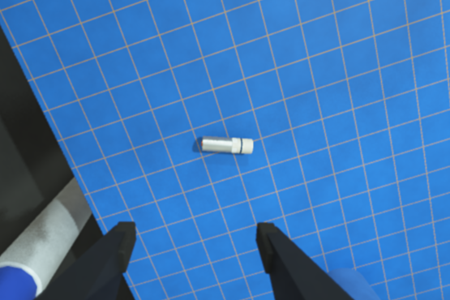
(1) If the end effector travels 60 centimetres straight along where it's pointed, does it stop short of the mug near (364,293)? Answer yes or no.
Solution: no
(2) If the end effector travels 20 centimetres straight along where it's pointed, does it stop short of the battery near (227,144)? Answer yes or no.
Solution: yes
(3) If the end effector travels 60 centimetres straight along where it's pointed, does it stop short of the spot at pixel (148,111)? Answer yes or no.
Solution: no
